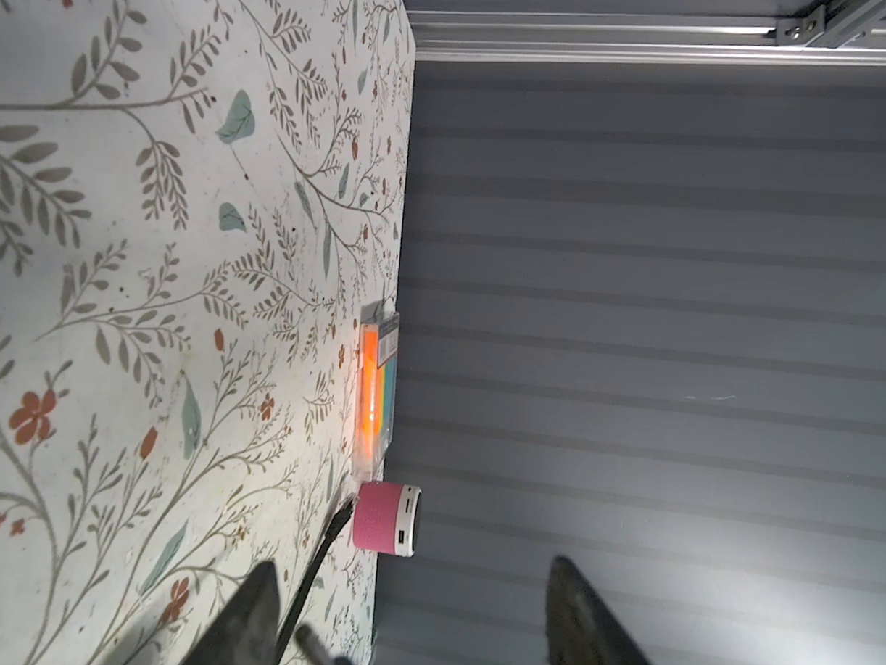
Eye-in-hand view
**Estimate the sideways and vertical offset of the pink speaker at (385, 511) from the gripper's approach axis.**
0.021 m to the left, then 0.283 m down

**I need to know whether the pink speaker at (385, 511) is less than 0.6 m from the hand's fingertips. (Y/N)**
Y

